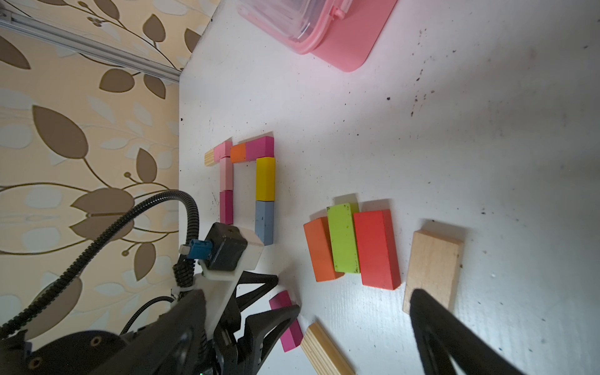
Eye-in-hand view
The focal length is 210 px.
### Looking at this photo, is the point at <512, 202> farther from the camera than the point at <273, 97>? Write 1 for yes and 0 for no.
0

### Depth of the point at <507, 214> from the viewer?
approximately 13.2 centimeters

### Which would the camera see as farther away: the point at <460, 310> or the point at <531, 318>?
the point at <460, 310>

### The point at <356, 176> — depth?
approximately 20.9 centimeters

### For this image, determine the depth of the point at <248, 296>.
approximately 29.2 centimeters

### I need the actual distance from the point at <248, 296> to the point at <356, 176>, not the on-screen one.
approximately 21.7 centimeters

### The point at <512, 202> from the point at <460, 310>, distance?
approximately 7.7 centimeters

